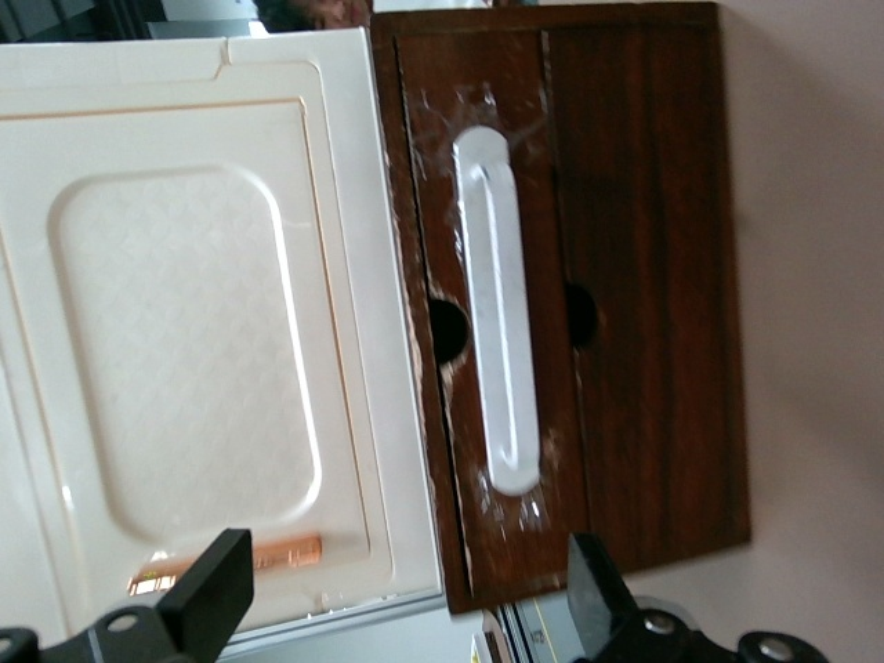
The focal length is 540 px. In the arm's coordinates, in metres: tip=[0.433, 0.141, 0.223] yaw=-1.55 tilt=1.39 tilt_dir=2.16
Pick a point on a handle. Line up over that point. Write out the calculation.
Handle: pixel (497, 318)
Spot straight below the gripper: right of the picture
Offset right in the picture: about -0.130 m
Offset up in the picture: about -0.040 m
Picture right, in the arm's axes = (cos(yaw), sin(yaw)) = (cos(-1.55), sin(-1.55)) = (0.021, -1.000)
Picture up, in the arm's axes = (-sin(yaw), cos(yaw)) = (1.000, 0.021)
Move = offset right * picture right + offset up * picture up = -0.130 * (0.021, -1.000) + (-0.040) * (1.000, 0.021) = (-0.043, 0.129) m
Goal = tip + move = (0.433, 0.141) + (-0.043, 0.129) = (0.390, 0.270) m
Distance to move = sqrt((-0.043)^2 + 0.129^2) = 0.136 m
Lined up already (within 0.02 m)? 0.136 >= 0.02, so no
